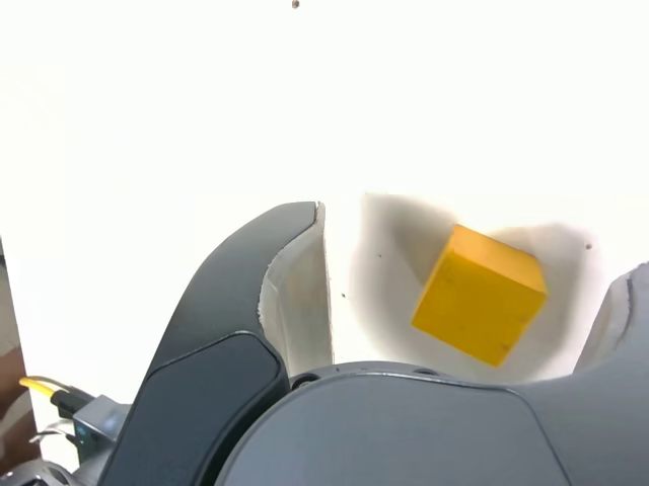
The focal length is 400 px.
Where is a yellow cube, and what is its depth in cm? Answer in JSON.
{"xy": [479, 294], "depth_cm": 15.3}
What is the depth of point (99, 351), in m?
0.34
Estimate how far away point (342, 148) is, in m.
0.20
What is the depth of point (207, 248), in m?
0.25
